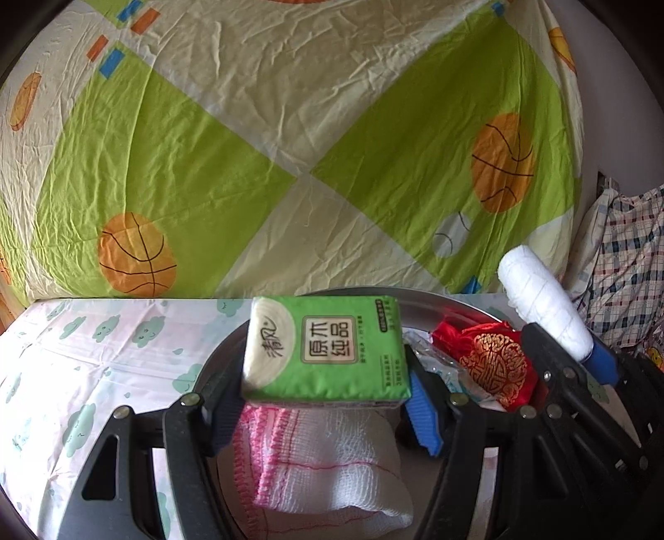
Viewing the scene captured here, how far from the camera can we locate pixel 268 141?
24.2cm

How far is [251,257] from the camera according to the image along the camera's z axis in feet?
1.087

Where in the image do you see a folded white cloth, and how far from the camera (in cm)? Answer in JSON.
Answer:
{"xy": [332, 464], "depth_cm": 11.0}

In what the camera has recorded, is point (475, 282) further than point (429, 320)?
Yes

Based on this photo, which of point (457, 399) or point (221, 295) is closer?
point (457, 399)

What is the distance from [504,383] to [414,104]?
0.311 metres

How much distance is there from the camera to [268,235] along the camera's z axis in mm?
315

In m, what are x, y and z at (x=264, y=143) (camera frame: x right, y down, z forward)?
(-0.066, -0.154, 0.243)

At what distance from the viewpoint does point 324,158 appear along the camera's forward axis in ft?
0.870

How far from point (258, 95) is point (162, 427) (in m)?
0.293

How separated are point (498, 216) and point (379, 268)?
212mm

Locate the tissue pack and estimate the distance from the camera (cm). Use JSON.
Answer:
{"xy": [325, 349], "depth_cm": 9.9}

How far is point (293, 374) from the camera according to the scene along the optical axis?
9.3 cm

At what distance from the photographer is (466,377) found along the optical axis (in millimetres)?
148

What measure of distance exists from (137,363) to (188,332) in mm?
83

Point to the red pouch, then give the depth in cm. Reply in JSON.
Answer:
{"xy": [493, 363], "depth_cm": 16.8}

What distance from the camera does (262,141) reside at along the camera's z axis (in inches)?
9.50

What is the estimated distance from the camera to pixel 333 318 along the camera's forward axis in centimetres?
10.9

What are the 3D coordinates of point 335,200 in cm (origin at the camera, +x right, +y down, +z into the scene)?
(1.4, -10.3, 30.3)

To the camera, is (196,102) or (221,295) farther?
(221,295)

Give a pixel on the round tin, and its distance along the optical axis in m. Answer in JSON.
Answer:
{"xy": [448, 301], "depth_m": 0.240}
